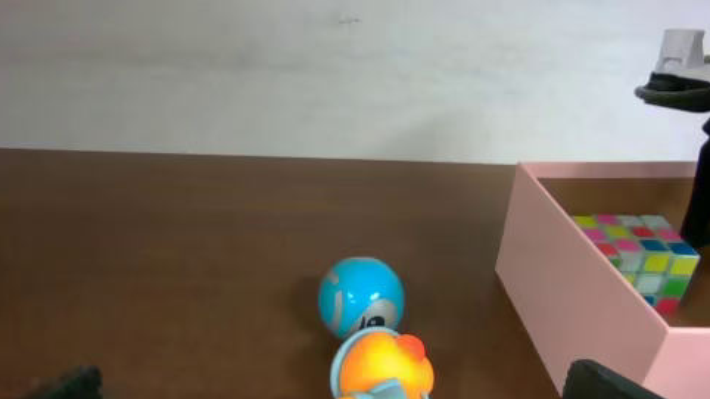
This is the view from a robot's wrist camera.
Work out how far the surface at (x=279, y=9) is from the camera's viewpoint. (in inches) I'd say 22.0 in.
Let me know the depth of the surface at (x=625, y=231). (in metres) Its depth is about 0.371 m.
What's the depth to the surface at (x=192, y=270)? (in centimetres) It's roughly 41.1 cm from the lens.
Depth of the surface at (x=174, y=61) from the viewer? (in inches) 23.2 in from the camera.
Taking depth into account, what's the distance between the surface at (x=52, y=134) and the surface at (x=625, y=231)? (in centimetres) About 68.8 cm, straight-line.
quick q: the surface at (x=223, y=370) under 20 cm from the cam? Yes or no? no
